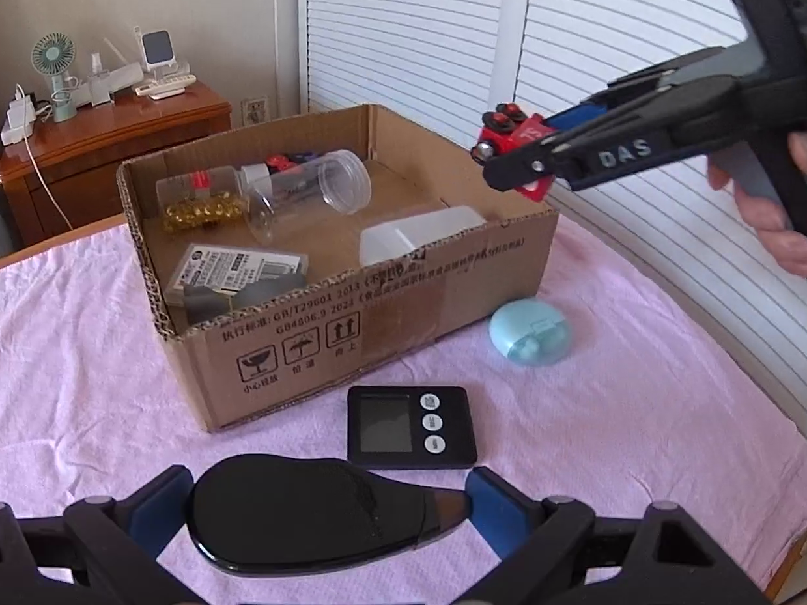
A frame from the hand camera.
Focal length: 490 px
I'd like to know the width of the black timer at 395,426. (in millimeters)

approximately 68 mm

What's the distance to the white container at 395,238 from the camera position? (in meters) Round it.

approximately 0.29 m

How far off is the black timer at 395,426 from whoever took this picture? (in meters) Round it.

approximately 0.26 m

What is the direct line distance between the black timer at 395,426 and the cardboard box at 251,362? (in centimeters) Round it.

approximately 8 cm

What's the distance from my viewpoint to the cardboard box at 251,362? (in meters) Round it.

approximately 0.24 m

